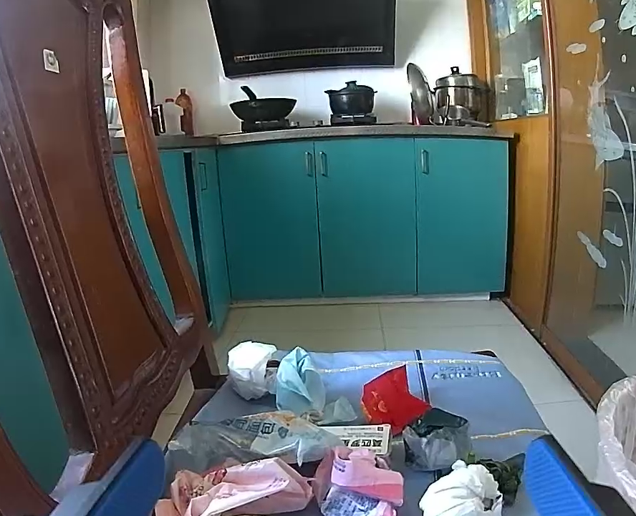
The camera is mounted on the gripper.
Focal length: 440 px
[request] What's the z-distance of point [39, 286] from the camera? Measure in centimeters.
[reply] Approximately 27.0 centimeters.
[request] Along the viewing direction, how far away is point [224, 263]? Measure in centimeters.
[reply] Approximately 190.8 centimeters.
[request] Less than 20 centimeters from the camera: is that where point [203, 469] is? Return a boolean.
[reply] False
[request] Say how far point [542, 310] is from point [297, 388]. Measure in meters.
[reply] Approximately 1.363 meters.
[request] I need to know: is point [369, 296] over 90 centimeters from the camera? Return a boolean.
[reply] True
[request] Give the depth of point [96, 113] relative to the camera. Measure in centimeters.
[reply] Approximately 38.8 centimeters.
